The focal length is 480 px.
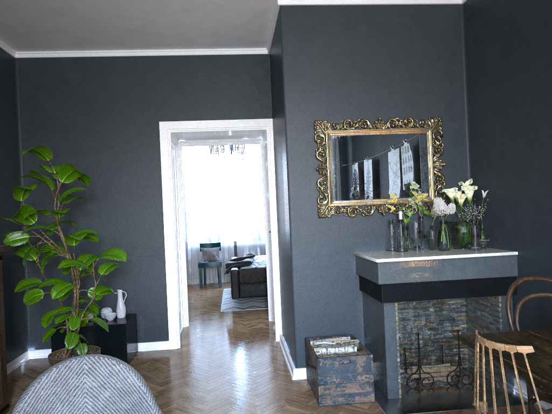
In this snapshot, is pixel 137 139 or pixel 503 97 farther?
pixel 137 139

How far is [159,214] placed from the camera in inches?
189

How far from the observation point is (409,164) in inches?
151

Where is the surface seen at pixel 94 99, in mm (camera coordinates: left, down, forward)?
(1802, -1144, 4749)

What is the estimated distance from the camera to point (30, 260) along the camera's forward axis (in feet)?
12.6

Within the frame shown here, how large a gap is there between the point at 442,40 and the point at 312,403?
9.81 feet

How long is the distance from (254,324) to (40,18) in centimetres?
381

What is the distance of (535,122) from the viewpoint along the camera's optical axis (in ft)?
9.97

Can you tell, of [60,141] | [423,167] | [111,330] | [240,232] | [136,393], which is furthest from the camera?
[240,232]

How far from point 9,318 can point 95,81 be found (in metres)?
2.39

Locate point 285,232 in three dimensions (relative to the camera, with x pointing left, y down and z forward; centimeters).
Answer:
(-9, 15, 408)

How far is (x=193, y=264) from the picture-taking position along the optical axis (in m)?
9.30

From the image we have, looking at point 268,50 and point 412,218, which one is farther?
point 268,50

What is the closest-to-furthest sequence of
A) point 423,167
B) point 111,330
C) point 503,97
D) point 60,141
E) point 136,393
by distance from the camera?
1. point 136,393
2. point 503,97
3. point 423,167
4. point 111,330
5. point 60,141

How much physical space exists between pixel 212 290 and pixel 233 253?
3.93 ft

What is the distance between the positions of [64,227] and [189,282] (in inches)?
188

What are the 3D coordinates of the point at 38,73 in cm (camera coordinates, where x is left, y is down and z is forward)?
(234, -139, 470)

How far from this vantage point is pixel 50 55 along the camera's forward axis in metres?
4.70

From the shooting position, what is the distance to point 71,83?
4.73m

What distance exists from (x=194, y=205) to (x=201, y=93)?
15.4ft

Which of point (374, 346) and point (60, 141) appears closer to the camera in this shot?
point (374, 346)

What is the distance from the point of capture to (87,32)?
4258 mm

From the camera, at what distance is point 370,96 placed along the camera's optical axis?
12.6 feet
